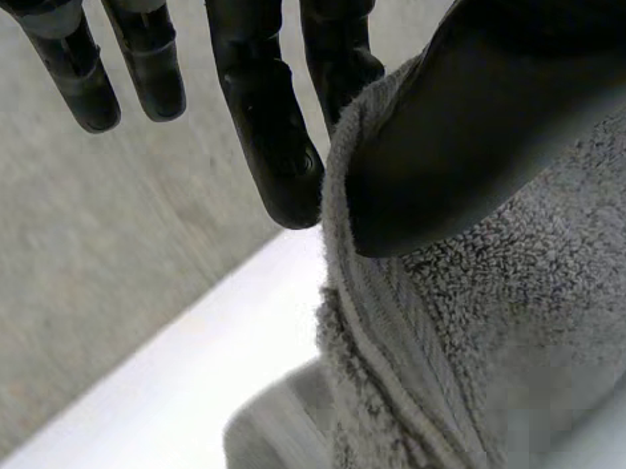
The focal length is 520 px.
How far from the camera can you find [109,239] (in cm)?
68.8

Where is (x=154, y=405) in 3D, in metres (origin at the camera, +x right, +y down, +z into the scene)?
(-0.172, 0.187, 0.559)

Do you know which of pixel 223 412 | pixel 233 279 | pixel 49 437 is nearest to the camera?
pixel 223 412

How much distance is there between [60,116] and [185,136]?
16.2cm

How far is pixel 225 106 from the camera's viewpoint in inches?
30.82

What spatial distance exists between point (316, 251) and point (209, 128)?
0.246 m

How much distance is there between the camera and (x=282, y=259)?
2.410ft

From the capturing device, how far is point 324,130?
88.1cm

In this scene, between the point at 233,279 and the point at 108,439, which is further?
the point at 233,279

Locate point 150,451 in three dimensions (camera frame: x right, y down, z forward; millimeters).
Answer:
(-156, 209, 491)

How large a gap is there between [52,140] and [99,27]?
0.524 feet

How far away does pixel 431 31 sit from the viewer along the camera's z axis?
1035mm

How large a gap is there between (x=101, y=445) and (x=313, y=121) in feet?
1.885

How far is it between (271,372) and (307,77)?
0.530 m

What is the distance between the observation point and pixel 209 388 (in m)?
0.537

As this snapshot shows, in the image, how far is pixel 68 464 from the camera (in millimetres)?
540

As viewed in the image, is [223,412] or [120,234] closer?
[223,412]

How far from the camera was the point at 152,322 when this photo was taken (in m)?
0.717

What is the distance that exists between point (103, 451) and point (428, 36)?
904 mm

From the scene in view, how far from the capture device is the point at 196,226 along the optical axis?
75.5 centimetres

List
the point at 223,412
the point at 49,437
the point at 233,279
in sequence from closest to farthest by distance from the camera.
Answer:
the point at 223,412 → the point at 49,437 → the point at 233,279

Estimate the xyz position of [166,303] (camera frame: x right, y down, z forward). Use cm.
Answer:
(-20.5, 9.7, 72.9)

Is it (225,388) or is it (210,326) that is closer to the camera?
(225,388)
